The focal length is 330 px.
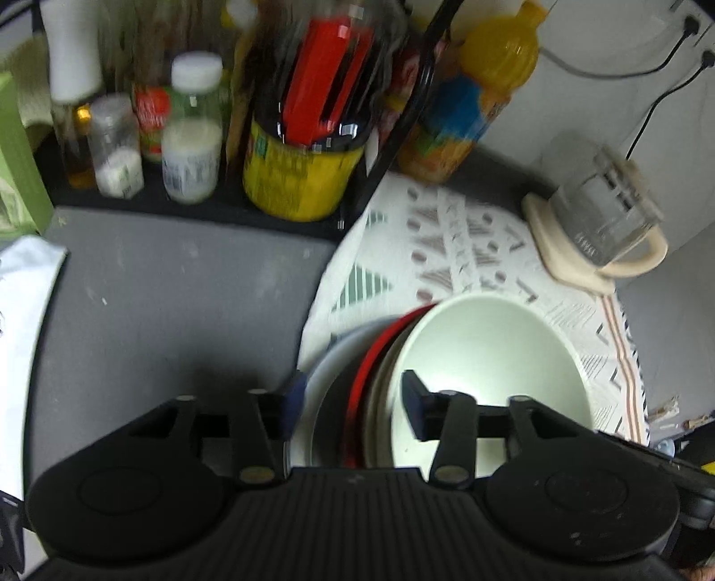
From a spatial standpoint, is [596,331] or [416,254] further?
[596,331]

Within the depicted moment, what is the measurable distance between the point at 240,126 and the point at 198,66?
0.075 metres

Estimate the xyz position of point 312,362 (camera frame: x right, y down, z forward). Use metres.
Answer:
(-0.032, 0.048, 0.242)

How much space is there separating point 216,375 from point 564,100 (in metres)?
0.557

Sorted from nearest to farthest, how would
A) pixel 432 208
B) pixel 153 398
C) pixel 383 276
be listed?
pixel 153 398 < pixel 383 276 < pixel 432 208

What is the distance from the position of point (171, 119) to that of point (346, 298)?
22.0 cm

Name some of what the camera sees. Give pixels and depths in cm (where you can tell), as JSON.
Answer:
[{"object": "pale green bowl", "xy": [487, 358], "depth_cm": 19.7}, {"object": "red plate", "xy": [362, 402]}, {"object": "grey counter", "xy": [170, 304], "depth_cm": 23.4}, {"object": "yellow-labelled dark bottle", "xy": [304, 179], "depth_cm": 24.1}, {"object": "grey-white plate", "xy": [331, 371]}, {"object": "black rack", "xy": [402, 134], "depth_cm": 20.7}]

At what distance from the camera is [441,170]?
15.17 inches

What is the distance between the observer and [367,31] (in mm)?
160

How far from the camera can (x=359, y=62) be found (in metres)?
0.181

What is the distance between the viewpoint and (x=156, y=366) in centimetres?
21.0

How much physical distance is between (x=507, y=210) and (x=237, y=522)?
20.03 inches

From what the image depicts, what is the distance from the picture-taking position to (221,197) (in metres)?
0.279

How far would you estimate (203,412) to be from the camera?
8.5 cm

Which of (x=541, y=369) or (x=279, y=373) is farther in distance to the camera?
(x=279, y=373)

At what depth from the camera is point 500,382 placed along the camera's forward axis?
0.653 ft

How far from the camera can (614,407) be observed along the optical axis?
37.1 centimetres

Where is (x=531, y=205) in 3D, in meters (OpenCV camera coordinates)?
(0.283, -0.147, 0.467)
